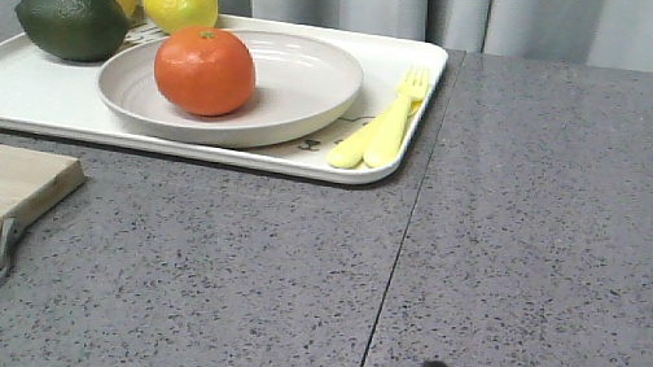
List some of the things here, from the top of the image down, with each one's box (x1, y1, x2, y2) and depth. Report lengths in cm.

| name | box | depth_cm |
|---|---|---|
| white tray | [0, 16, 448, 184] | 51.4 |
| orange tomato | [154, 26, 255, 117] | 45.4 |
| white plate | [97, 31, 363, 148] | 55.1 |
| yellow plastic fork | [363, 67, 430, 169] | 45.3 |
| wooden board | [0, 145, 86, 231] | 38.1 |

